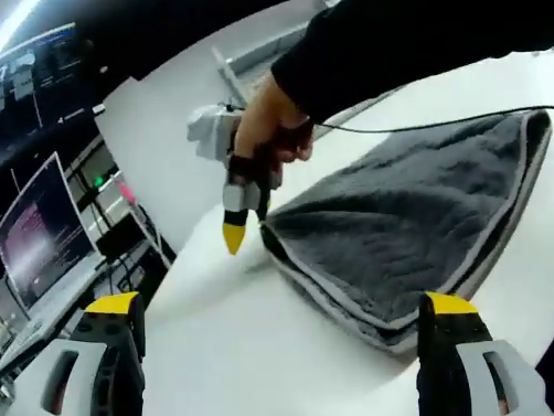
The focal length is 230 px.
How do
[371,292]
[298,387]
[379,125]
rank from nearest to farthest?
1. [298,387]
2. [371,292]
3. [379,125]

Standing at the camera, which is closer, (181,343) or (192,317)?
(181,343)

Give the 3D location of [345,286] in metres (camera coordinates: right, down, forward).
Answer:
(0.051, 0.059, 0.162)

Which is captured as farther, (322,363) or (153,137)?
(153,137)

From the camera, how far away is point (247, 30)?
2484 millimetres

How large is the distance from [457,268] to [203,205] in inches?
111.55

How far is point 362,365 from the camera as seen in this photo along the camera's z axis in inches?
4.18

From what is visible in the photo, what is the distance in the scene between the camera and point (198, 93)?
8.338 feet

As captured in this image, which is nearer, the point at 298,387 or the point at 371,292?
the point at 298,387

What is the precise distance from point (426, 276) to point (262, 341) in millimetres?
136

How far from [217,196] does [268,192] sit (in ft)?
8.386

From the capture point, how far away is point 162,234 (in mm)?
2641

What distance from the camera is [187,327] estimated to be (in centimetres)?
25.3

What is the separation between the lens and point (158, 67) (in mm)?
2369

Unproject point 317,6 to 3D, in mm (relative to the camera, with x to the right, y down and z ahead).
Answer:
(542, -2699, 2238)

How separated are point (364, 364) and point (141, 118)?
3116 mm

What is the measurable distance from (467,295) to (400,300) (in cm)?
4.5

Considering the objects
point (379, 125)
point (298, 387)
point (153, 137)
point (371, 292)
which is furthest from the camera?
point (153, 137)

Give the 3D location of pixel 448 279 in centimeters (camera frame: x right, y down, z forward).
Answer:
(10.3, 4.5, 10.8)

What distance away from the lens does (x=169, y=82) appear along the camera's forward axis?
2428 millimetres

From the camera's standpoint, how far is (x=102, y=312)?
0.074m

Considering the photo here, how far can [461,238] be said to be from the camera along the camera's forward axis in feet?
0.392

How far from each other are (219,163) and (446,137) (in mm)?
2698
